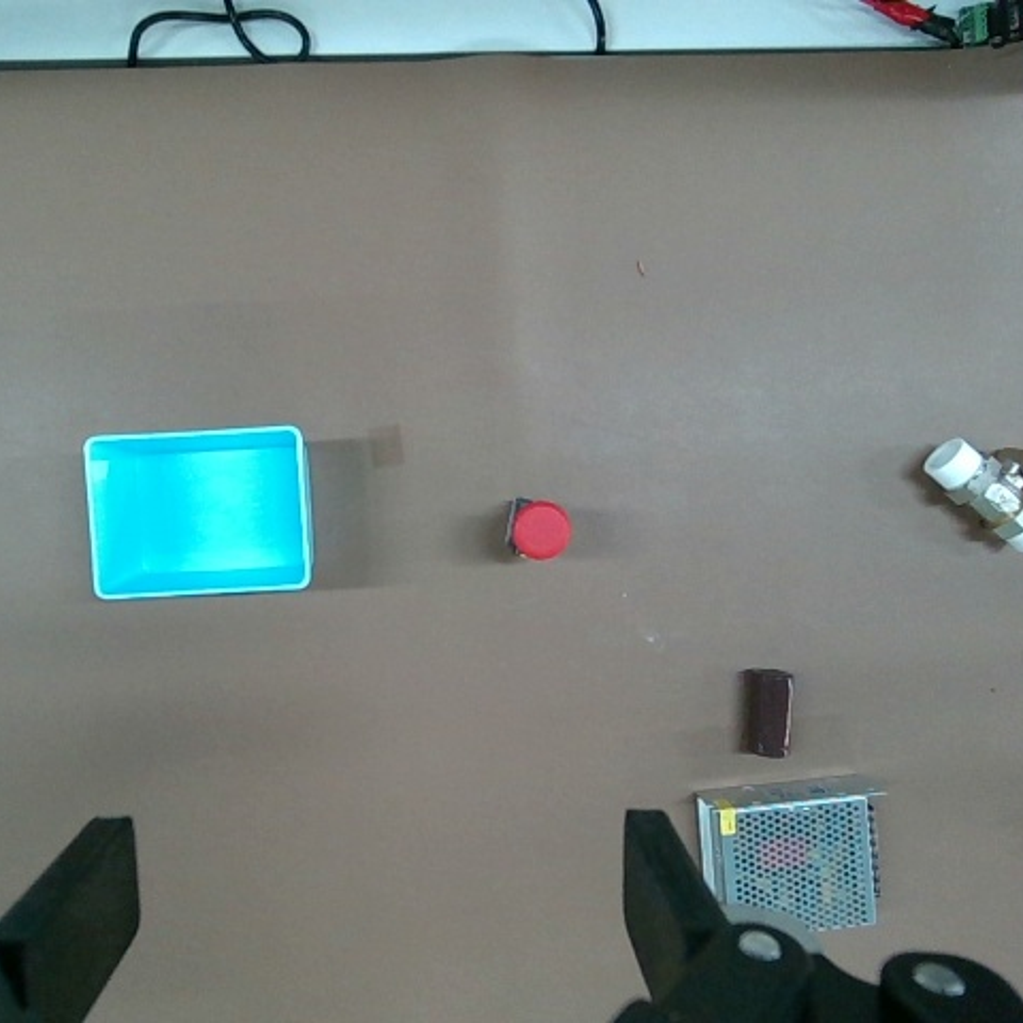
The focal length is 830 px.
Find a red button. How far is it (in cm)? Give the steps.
Pixel: (542, 531)
Edge pixels: (512, 530), (570, 530)
Size in pixels = 570 - 512 = 58 px
Real size ~ 3.8 cm
Depth = focal length * real size / size in pixels = 830 * 3.8 / 58 = 54.4 cm
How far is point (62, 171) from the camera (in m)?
0.60
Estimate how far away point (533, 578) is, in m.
0.62
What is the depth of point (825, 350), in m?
0.62
